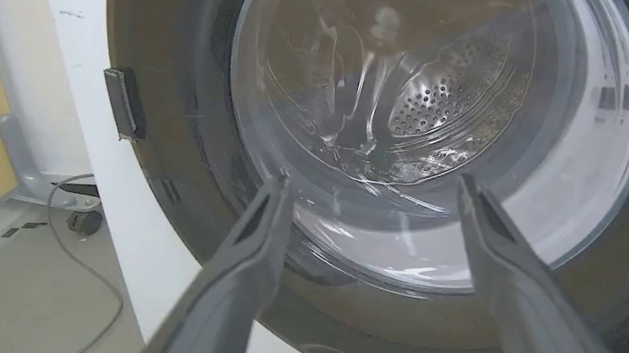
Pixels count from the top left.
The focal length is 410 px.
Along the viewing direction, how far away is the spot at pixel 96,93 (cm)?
About 39.9 centimeters from the camera.
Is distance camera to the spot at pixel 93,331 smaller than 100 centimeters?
yes
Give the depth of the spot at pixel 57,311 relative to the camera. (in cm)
The camera is 81.7 centimeters from the spot at pixel 57,311.
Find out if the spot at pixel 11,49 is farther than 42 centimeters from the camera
yes
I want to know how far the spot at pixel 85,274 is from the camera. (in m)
The spot at pixel 85,274 sits about 0.902 meters away.
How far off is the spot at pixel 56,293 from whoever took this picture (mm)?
Looks like 859 millimeters.
